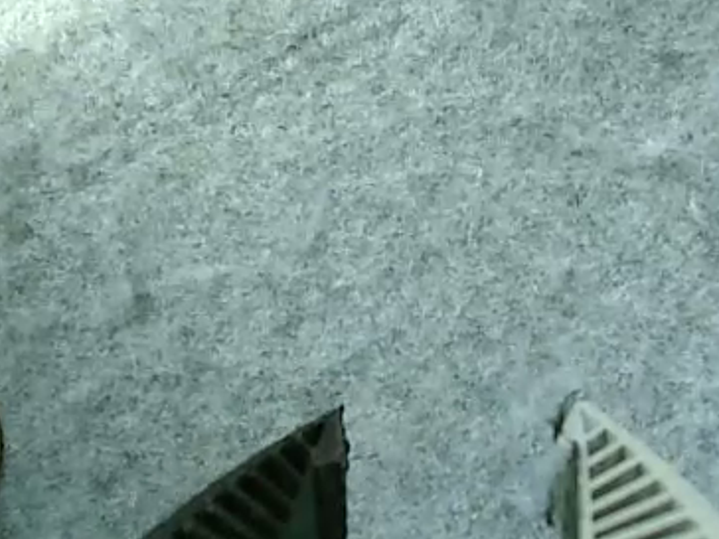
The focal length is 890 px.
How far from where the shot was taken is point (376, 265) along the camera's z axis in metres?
0.192

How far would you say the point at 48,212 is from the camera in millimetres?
207

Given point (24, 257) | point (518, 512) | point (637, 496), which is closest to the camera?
point (637, 496)

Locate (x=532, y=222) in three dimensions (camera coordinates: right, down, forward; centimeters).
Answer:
(3.7, -1.0, 18.7)

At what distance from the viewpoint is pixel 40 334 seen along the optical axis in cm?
20.4

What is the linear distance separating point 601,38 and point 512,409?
0.265 ft

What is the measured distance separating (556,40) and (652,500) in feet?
0.378

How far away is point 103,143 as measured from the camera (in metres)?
0.206

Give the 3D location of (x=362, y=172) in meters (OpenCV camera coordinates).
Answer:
(0.001, -0.021, 0.195)

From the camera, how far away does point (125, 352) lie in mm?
200

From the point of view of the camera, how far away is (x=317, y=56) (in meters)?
0.200

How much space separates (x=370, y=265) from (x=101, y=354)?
6.4 cm

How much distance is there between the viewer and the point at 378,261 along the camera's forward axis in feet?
0.630

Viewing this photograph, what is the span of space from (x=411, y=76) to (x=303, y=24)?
2.7cm

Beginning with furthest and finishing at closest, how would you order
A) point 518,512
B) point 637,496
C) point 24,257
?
point 24,257 → point 518,512 → point 637,496

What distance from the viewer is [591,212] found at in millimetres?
185

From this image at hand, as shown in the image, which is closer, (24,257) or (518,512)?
(518,512)

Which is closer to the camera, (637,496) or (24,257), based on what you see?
(637,496)

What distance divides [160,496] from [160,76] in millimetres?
94

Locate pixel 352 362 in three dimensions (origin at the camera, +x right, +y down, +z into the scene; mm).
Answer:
(-1, 20, 190)

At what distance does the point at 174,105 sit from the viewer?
0.204 metres

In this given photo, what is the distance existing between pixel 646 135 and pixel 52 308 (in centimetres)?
13.6

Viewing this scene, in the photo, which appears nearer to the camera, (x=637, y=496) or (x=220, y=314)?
(x=637, y=496)
